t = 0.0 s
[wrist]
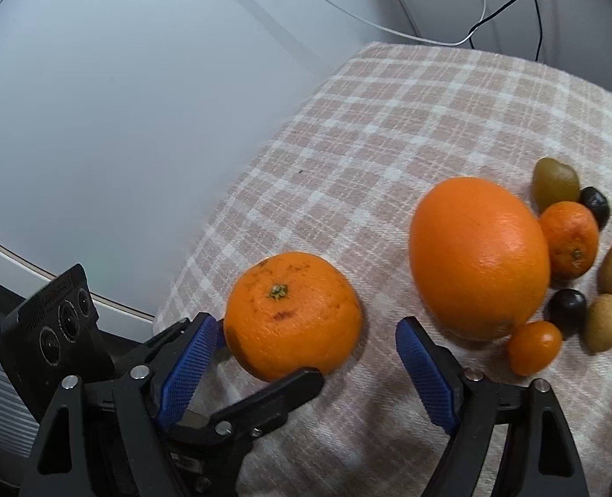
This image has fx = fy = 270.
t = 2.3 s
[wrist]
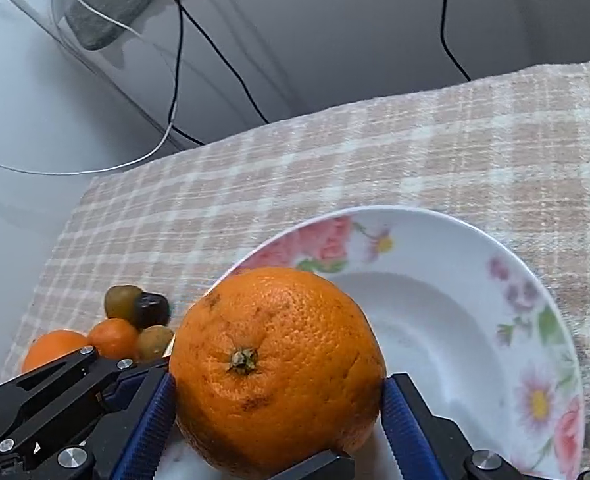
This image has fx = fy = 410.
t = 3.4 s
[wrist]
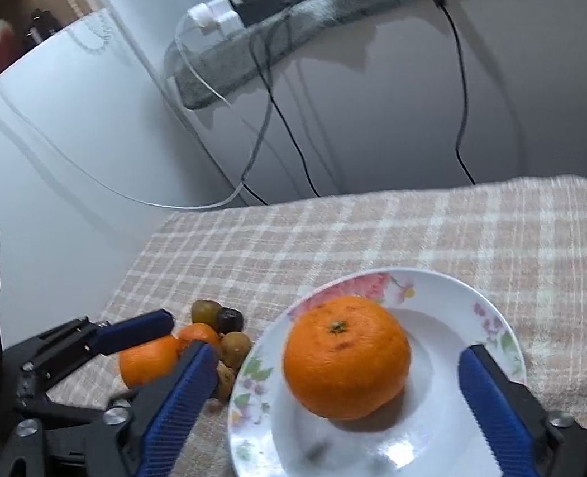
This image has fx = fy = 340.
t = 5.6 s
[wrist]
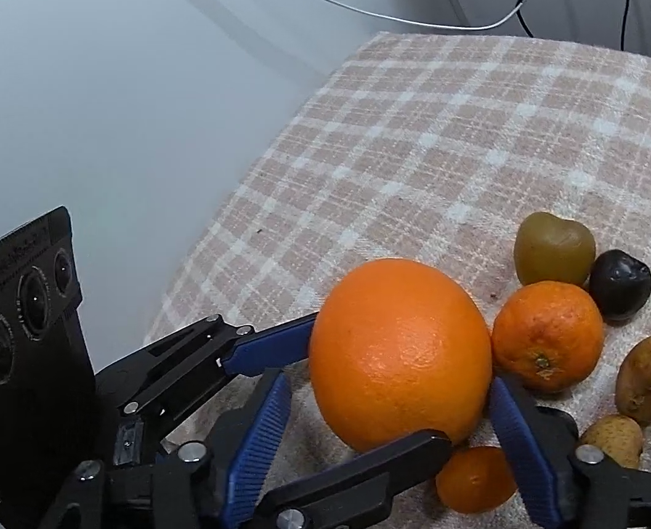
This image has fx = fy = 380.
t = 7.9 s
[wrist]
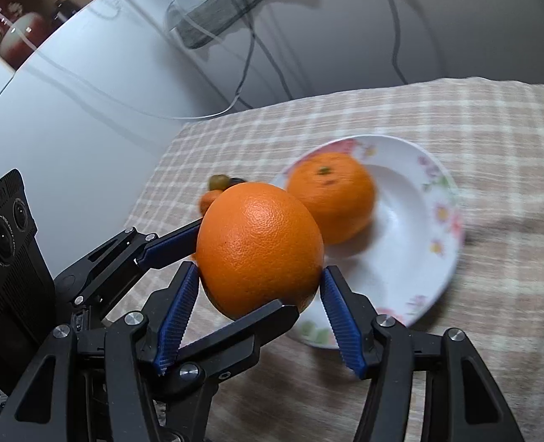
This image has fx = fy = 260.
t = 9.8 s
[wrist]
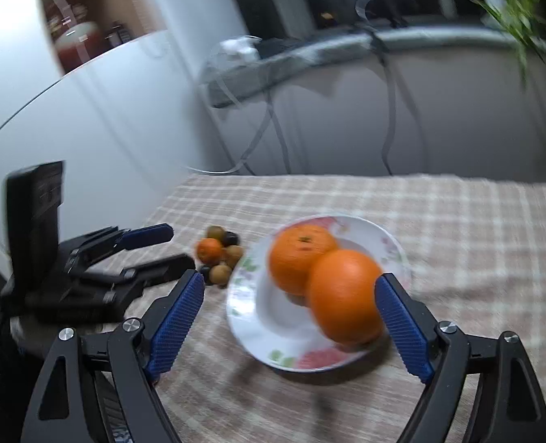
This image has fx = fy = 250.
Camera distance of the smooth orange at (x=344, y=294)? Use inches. 6.2 inches
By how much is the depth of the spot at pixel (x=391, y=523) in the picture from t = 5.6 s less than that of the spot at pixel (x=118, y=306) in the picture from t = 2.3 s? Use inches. 5.2 inches
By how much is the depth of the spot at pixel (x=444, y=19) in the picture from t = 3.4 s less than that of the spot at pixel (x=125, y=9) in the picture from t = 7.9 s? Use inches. 2.9 inches
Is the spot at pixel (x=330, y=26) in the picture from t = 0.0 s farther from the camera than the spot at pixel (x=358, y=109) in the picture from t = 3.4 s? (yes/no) no
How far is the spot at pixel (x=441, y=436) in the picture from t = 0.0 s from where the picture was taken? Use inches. 3.7 inches
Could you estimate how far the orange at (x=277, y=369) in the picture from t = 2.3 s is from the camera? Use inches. 4.0 inches
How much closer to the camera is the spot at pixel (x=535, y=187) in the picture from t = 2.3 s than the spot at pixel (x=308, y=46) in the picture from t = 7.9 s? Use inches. 9.5 inches
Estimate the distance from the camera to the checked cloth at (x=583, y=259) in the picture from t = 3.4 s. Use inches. 7.0 inches
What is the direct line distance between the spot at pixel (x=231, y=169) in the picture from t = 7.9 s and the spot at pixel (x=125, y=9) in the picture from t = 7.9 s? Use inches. 19.3 inches
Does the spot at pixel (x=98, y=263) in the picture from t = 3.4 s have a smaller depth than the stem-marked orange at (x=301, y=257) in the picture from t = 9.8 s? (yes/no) no
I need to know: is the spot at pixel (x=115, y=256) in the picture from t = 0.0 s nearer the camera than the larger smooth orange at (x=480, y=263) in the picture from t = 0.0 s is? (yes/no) no
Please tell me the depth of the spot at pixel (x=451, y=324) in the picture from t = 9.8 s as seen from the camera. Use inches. 2.6 inches
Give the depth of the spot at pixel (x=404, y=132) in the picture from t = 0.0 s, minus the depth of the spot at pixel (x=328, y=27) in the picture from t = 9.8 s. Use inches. -29.2 inches
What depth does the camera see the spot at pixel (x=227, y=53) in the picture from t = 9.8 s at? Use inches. 18.2 inches
